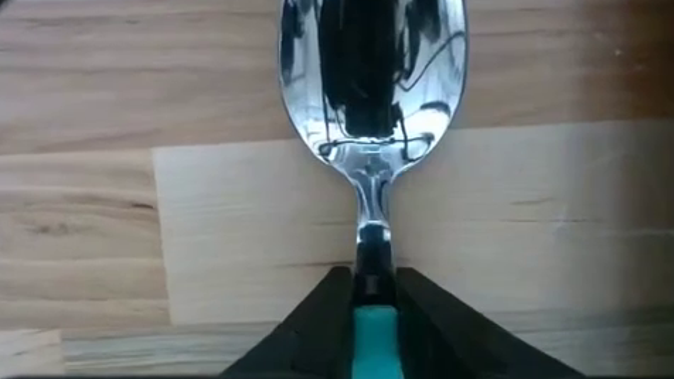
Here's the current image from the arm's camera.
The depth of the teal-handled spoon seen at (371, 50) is 9.7cm.
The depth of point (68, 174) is 11.0cm.
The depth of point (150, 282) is 11.1cm.
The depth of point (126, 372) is 11.4cm.
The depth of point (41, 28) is 10.7cm.
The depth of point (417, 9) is 9.5cm.
